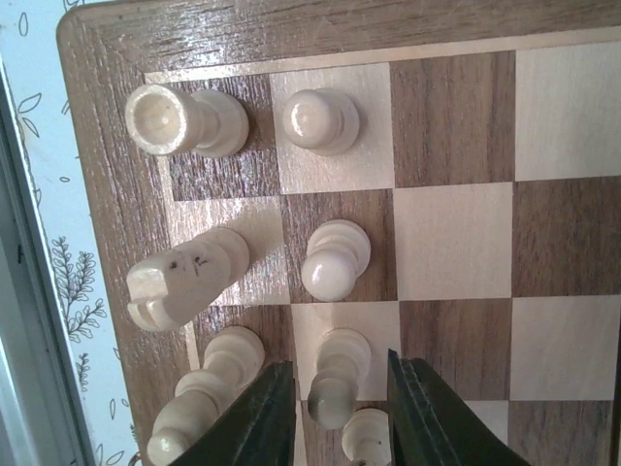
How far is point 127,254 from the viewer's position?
0.124 metres

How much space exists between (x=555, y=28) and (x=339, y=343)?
92 mm

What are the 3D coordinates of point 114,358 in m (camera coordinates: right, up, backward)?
(-0.074, -0.047, -0.161)

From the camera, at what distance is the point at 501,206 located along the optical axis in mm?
101

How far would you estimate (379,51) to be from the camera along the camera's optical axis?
9.9cm

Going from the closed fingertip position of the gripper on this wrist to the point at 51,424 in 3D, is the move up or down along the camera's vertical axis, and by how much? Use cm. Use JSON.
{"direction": "down", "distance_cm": 4.7}

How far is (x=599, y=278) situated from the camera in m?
0.101

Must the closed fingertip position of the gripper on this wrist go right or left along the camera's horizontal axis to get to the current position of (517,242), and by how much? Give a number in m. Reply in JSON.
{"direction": "right", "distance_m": 0.044}

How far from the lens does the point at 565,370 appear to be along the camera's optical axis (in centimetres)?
10.7

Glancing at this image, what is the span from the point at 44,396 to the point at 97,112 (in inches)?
5.10

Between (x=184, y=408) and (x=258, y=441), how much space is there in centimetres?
3.2

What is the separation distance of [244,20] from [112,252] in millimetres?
74

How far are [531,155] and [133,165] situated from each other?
104 mm

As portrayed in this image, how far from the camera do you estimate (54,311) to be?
0.599 ft

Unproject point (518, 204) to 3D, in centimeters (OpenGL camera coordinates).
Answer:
(5.2, 0.7, -10.1)

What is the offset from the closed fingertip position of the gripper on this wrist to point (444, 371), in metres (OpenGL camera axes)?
(0.029, -0.004, -0.019)

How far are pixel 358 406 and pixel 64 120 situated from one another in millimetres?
133

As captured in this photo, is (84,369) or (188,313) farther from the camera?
(84,369)

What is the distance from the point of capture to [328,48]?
0.101 meters

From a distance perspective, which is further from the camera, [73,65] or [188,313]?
[73,65]

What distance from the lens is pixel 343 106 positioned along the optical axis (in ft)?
0.310

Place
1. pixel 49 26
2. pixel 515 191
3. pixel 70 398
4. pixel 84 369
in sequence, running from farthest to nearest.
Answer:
pixel 70 398 > pixel 84 369 > pixel 49 26 > pixel 515 191

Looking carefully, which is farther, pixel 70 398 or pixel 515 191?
pixel 70 398

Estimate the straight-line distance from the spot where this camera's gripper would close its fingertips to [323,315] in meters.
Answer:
0.025

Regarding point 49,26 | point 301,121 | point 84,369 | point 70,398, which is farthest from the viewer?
point 70,398

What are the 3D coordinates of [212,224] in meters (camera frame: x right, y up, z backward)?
(-0.027, 0.002, -0.117)

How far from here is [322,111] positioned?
0.260ft
